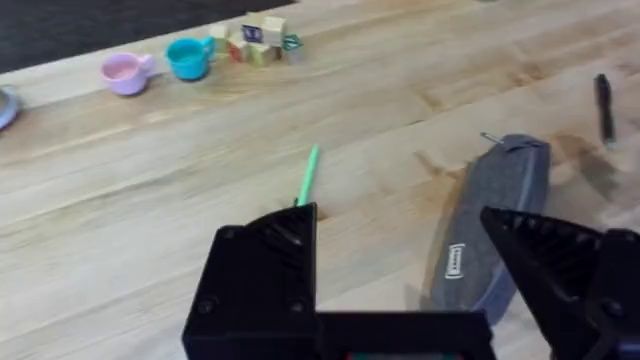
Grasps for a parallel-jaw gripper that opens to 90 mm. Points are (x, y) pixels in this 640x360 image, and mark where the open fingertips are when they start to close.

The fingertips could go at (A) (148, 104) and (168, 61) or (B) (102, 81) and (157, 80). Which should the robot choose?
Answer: B

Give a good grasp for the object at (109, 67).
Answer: [[100, 81], [159, 80]]

